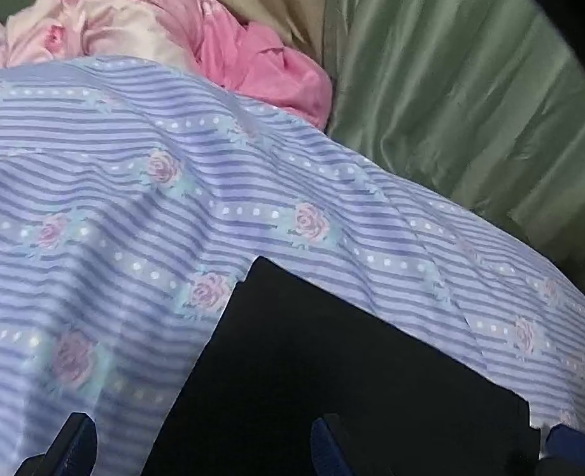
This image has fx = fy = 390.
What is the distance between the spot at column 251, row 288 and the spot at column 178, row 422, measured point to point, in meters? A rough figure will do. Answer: 0.07 m
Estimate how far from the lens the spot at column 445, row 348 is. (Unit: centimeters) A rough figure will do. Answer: 21 cm
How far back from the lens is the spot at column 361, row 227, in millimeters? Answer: 229 mm
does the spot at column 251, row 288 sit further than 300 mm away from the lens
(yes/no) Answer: no
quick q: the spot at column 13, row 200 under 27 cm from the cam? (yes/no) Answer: yes
